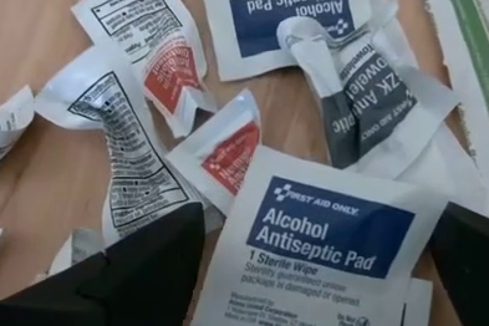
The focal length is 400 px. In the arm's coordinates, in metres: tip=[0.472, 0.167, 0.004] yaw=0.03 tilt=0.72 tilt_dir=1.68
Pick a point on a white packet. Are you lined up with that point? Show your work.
White packet: at (329, 227)
Going straight down, the gripper lands at: (314, 214)
Offset right in the picture ≈ 0.003 m
Offset up in the picture ≈ -0.005 m
Picture right, in the arm's axes = (cos(yaw), sin(yaw)) = (cos(0.03), sin(0.03)) = (1.000, 0.030)
Picture up, in the arm's axes = (-sin(yaw), cos(yaw)) = (-0.030, 1.000)
Move = offset right × picture right + offset up × picture up = 0.003 × (1.000, 0.030) + (-0.005) × (-0.030, 1.000) = (0.003, -0.005) m
Target = tip + move = (0.472, 0.167) + (0.003, -0.005) = (0.475, 0.162) m
Distance to move = √(0.003² + (-0.005)²) = 0.006 m
Lined up (within 0.02 m)? 0.006 < 0.02, so yes
